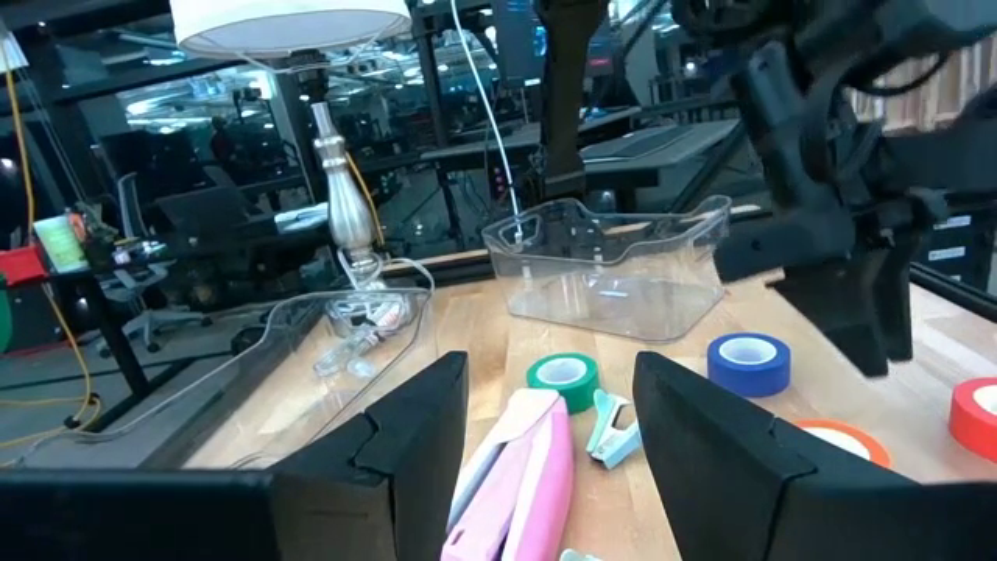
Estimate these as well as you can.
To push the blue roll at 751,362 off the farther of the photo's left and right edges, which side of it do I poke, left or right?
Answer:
right
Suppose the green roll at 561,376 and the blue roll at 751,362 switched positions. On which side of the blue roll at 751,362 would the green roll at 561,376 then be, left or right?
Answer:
right
